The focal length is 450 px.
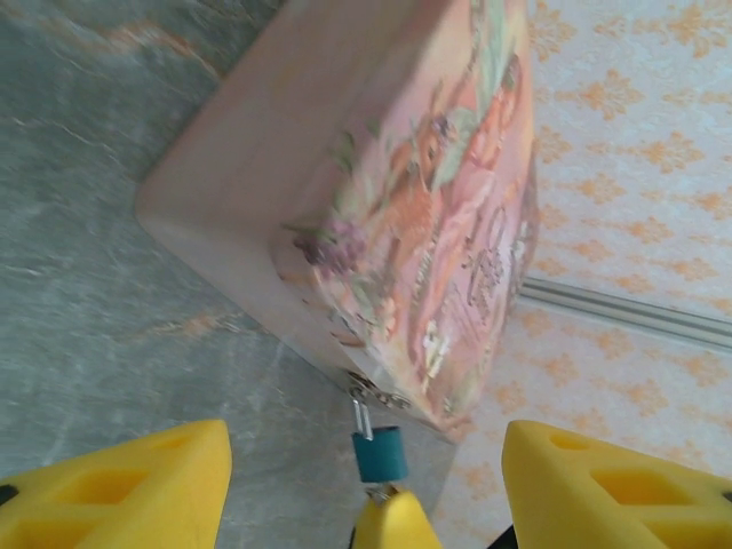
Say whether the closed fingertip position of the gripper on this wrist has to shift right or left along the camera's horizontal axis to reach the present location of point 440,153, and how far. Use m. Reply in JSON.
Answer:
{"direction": "right", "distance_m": 0.028}

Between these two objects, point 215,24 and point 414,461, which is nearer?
point 215,24

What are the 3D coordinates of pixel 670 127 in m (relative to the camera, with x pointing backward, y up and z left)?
(-0.436, 0.145, -0.304)

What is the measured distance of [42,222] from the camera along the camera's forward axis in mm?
138

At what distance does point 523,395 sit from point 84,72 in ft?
2.457

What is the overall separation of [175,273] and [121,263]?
2.4cm

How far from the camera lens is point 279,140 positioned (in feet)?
0.453

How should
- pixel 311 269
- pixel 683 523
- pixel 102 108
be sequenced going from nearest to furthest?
pixel 683 523, pixel 311 269, pixel 102 108

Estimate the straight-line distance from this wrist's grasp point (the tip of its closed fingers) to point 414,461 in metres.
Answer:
0.449

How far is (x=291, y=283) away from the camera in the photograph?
0.414 ft

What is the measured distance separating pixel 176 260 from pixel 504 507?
0.672 meters

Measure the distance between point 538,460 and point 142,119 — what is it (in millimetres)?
159

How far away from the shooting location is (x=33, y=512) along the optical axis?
0.194 feet

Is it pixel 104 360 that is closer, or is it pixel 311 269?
pixel 311 269

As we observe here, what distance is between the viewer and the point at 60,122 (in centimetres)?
13.6

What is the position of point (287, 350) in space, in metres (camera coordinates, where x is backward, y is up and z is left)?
(-0.258, -0.043, 0.042)

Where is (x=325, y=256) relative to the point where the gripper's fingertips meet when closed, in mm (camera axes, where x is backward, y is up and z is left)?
(-25, 40, 10)

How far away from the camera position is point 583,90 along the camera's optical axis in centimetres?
44.0

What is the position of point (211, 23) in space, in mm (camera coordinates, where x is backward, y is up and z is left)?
(-170, 96, 57)

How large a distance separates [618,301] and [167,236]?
757 mm

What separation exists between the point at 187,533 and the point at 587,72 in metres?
0.485

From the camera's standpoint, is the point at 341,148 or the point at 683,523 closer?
the point at 683,523

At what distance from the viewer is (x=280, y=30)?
0.176 meters

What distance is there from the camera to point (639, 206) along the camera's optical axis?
0.544 meters

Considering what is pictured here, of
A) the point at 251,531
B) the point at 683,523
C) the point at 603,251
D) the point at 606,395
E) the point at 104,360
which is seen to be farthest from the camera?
the point at 606,395

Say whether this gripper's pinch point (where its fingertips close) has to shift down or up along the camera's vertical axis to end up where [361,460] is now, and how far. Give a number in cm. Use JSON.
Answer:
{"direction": "down", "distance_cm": 6.1}

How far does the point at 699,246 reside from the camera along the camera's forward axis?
0.560 meters
